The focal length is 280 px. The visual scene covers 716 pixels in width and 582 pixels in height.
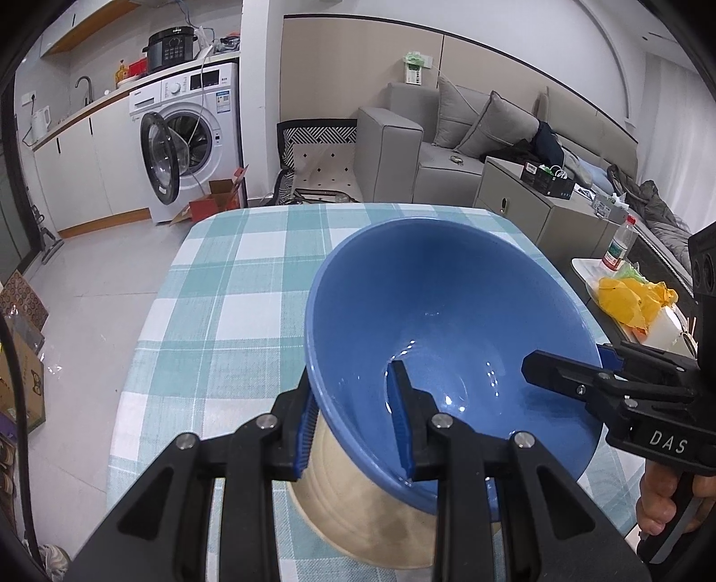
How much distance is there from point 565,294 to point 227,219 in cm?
52.5

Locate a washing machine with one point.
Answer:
[188,134]

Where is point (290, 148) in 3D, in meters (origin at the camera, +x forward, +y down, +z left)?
(1.639, -1.017, 0.441)

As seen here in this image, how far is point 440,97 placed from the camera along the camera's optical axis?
4.233 feet

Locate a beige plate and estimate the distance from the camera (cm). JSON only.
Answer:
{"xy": [372, 515], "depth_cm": 15.5}

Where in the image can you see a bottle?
[620,244]

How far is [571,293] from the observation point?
0.391 meters

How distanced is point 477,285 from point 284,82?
73.36 inches

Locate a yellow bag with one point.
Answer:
(636, 296)

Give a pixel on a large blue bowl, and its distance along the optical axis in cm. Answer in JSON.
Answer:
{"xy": [448, 314], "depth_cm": 18.9}

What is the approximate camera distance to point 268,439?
71 mm

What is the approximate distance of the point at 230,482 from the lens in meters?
0.051

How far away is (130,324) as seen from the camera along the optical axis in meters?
0.802

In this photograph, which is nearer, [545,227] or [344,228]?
[344,228]

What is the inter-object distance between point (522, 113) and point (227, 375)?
1771mm

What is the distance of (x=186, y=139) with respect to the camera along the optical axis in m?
1.008

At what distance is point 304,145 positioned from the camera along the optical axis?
164.4 centimetres

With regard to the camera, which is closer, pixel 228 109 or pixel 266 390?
pixel 266 390

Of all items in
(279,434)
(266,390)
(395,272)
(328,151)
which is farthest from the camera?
(328,151)

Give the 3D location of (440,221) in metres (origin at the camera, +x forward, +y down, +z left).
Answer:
(0.168, -0.049, -0.056)

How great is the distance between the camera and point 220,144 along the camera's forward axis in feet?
3.564

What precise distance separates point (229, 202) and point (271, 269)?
3.199 feet
